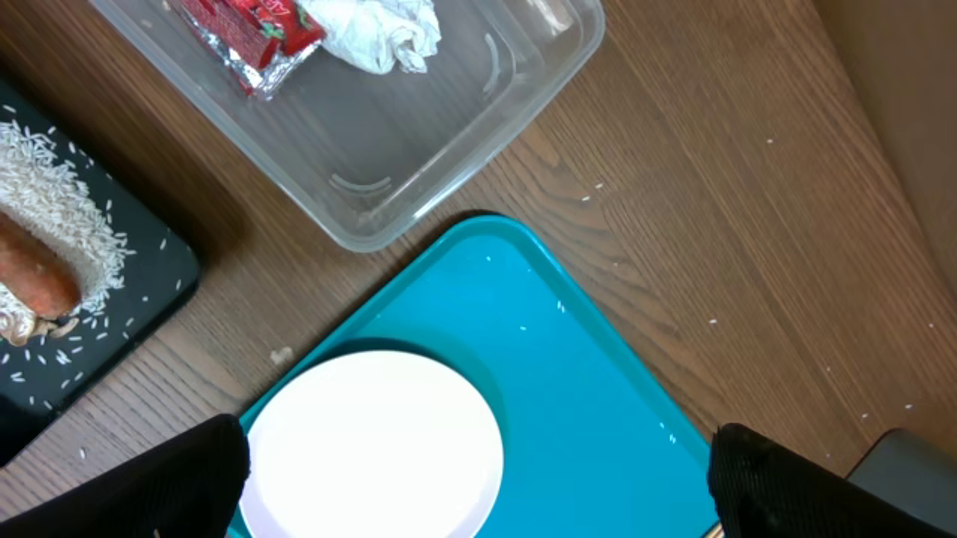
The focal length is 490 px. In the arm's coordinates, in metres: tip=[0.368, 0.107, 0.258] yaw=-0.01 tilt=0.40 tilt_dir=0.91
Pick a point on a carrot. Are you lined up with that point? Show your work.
Carrot: at (38, 278)
Going straight down, the gripper lands at: (386, 268)
Error right in the image ≈ -0.199 m
Error up in the image ≈ 0.000 m
Image right, in the arm's axes = (cos(yaw), sin(yaw)) = (cos(-0.01), sin(-0.01)) = (1.000, -0.010)
Image up, in the arm's axes = (-sin(yaw), cos(yaw)) = (0.010, 1.000)
Move = error right × image right + error up × image up = -0.199 × (1.000, -0.010) + 0.000 × (0.010, 1.000) = (-0.199, 0.002) m
Target = tip + move = (0.368, 0.107) + (-0.199, 0.002) = (0.169, 0.109) m
Distance to move = √((-0.199)² + 0.002²) = 0.199 m
Lined up (within 0.02 m)? 0.199 ≥ 0.02, so no
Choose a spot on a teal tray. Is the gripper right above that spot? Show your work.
Teal tray: at (486, 308)
Going straight down, the gripper lands at: (386, 268)
Error right in the image ≈ 0.073 m
Error up in the image ≈ -0.031 m
Image right, in the arm's axes = (cos(yaw), sin(yaw)) = (cos(-0.01), sin(-0.01)) = (1.000, -0.010)
Image up, in the arm's axes = (-sin(yaw), cos(yaw)) = (0.010, 1.000)
Move = error right × image right + error up × image up = 0.073 × (1.000, -0.010) + (-0.031) × (0.010, 1.000) = (0.073, -0.032) m
Target = tip + move = (0.368, 0.107) + (0.073, -0.032) = (0.441, 0.075) m
Distance to move = √(0.073² + (-0.032)²) = 0.080 m
Lined up (within 0.02 m)? 0.080 ≥ 0.02, so no
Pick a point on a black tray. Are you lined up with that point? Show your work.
Black tray: at (160, 269)
Going straight down, the gripper lands at: (386, 268)
Error right in the image ≈ -0.139 m
Error up in the image ≈ 0.004 m
Image right, in the arm's axes = (cos(yaw), sin(yaw)) = (cos(-0.01), sin(-0.01)) = (1.000, -0.010)
Image up, in the arm's axes = (-sin(yaw), cos(yaw)) = (0.010, 1.000)
Move = error right × image right + error up × image up = -0.139 × (1.000, -0.010) + 0.004 × (0.010, 1.000) = (-0.139, 0.005) m
Target = tip + move = (0.368, 0.107) + (-0.139, 0.005) = (0.229, 0.112) m
Distance to move = √((-0.139)² + 0.005²) = 0.139 m
Lined up (within 0.02 m)? 0.139 ≥ 0.02, so no
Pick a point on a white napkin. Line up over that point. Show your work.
White napkin: at (383, 30)
Going straight down, the gripper lands at: (386, 268)
Error right in the image ≈ -0.003 m
Error up in the image ≈ 0.144 m
Image right, in the arm's axes = (cos(yaw), sin(yaw)) = (cos(-0.01), sin(-0.01)) = (1.000, -0.010)
Image up, in the arm's axes = (-sin(yaw), cos(yaw)) = (0.010, 1.000)
Move = error right × image right + error up × image up = -0.003 × (1.000, -0.010) + 0.144 × (0.010, 1.000) = (-0.002, 0.144) m
Target = tip + move = (0.368, 0.107) + (-0.002, 0.144) = (0.366, 0.251) m
Distance to move = √((-0.002)² + 0.144²) = 0.144 m
Lined up before the move (within 0.02 m)? 0.144 ≥ 0.02, so no
